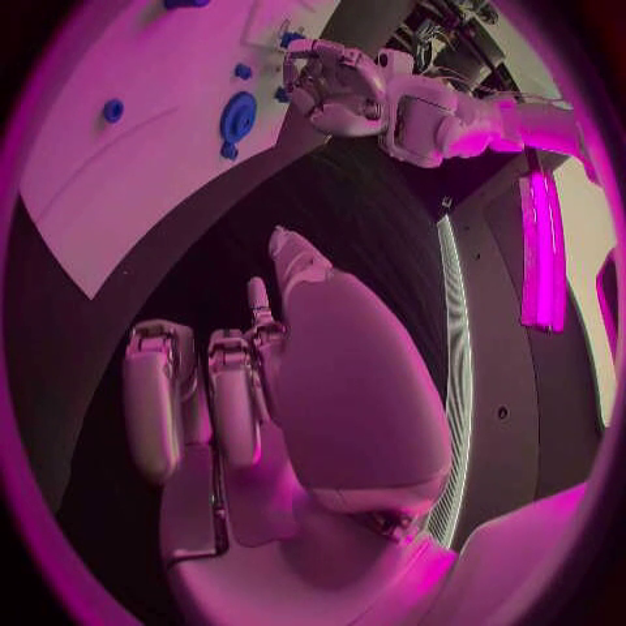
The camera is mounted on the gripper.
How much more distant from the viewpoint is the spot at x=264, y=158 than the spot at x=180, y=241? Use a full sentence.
Seen from the camera, the spot at x=264, y=158 lies further off than the spot at x=180, y=241 by about 82 mm.
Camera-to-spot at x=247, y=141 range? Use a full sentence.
From where the picture was taken, the spot at x=247, y=141 is about 231 mm away.
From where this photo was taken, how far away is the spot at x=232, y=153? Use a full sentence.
Seen from the camera, the spot at x=232, y=153 lies at a depth of 200 mm.
